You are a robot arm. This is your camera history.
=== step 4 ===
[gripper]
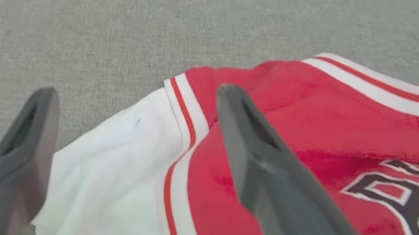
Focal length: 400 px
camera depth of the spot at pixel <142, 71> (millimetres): 289
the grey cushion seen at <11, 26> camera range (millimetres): 306
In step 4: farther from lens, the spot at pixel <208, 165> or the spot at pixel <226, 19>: spot at pixel <226, 19>
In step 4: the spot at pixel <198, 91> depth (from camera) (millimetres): 259
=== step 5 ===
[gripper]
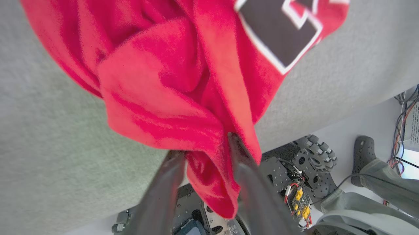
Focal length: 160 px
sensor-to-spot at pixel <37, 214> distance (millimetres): 113
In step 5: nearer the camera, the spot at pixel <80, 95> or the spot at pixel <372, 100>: spot at pixel <80, 95>
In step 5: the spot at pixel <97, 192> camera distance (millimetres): 124
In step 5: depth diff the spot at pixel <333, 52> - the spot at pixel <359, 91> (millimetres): -34
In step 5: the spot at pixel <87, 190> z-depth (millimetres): 121
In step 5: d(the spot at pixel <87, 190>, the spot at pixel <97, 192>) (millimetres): 7
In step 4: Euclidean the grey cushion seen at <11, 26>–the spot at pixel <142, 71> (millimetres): 123
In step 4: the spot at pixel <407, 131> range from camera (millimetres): 216
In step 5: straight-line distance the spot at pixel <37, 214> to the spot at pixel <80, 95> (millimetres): 101
